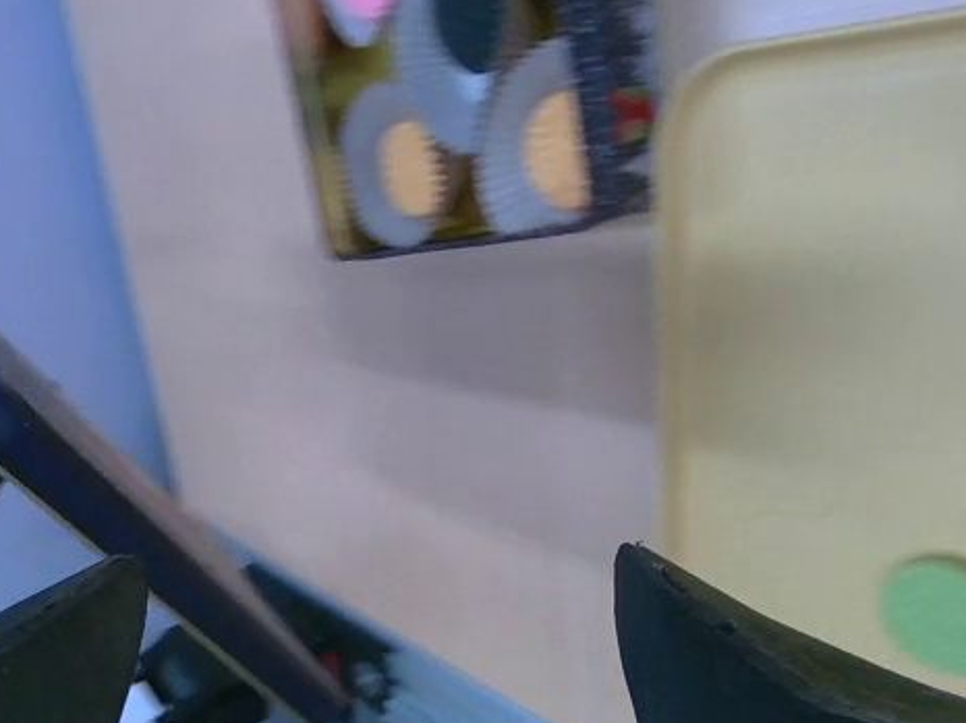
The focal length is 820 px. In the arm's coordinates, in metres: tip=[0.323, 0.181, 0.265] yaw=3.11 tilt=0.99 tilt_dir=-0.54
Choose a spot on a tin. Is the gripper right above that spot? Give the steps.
Tin: at (627, 102)
Where the gripper would land: (928, 333)
Error right in the image ≈ -0.107 m
Error up in the image ≈ 0.068 m
Image right, in the arm's axes = (cos(yaw), sin(yaw)) = (cos(3.11), sin(3.11)) = (-1.000, 0.032)
Image up, in the arm's axes = (-sin(yaw), cos(yaw)) = (-0.032, -1.000)
Move = error right × image right + error up × image up = -0.107 × (-1.000, 0.032) + 0.068 × (-0.032, -1.000) = (0.105, -0.071) m
Target = tip + move = (0.323, 0.181) + (0.105, -0.071) = (0.428, 0.110) m
Distance to move = √(0.105² + (-0.071)²) = 0.127 m
Lined up (within 0.02 m)? 0.127 ≥ 0.02, so no
